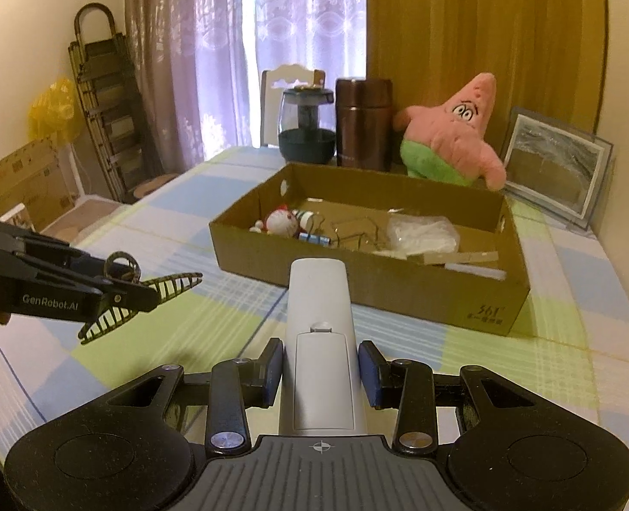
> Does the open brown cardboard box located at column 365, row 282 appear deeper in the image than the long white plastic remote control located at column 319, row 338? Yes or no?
Yes
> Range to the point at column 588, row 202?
40.6 centimetres
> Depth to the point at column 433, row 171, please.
51.7 centimetres
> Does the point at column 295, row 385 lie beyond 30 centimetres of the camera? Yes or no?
No
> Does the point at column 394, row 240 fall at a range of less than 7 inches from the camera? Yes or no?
No
